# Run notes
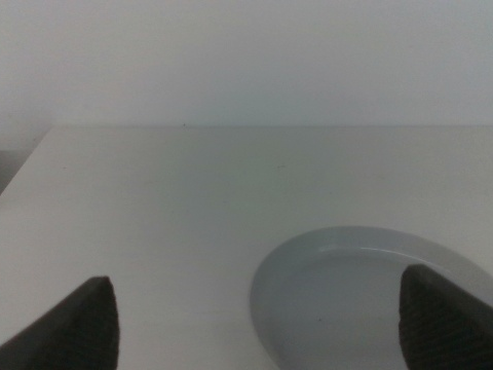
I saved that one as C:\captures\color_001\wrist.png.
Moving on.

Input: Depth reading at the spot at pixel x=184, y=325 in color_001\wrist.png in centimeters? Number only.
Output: 32.1
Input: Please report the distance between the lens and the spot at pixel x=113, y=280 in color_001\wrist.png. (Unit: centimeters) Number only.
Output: 35.9
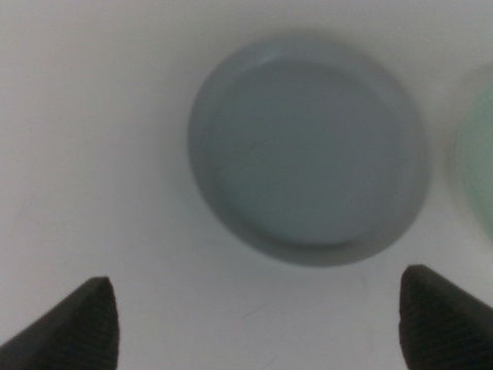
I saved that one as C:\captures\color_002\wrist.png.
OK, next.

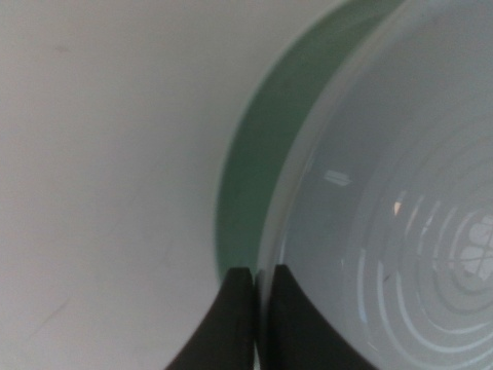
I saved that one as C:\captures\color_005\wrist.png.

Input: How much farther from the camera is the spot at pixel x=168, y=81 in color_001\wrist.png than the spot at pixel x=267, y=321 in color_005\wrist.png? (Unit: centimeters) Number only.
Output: 48.7
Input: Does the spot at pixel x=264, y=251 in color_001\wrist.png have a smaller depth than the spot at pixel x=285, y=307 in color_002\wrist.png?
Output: no
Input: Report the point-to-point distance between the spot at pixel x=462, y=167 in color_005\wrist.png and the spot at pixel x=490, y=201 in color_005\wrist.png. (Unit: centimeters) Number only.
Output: 2.1
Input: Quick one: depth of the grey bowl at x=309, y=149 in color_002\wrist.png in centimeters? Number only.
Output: 34.9
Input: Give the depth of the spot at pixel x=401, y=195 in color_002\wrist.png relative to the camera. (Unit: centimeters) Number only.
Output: 34.8
